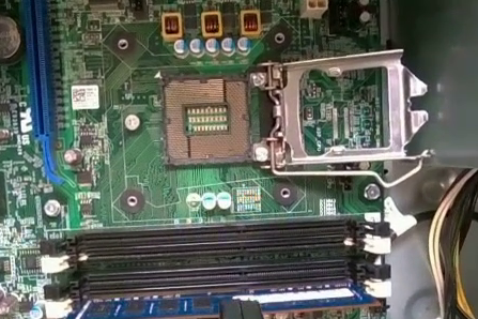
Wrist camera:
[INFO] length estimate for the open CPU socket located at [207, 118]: 4.6in
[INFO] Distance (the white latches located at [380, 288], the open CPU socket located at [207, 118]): 4.5in
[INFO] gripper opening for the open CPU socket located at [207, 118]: 2.1in
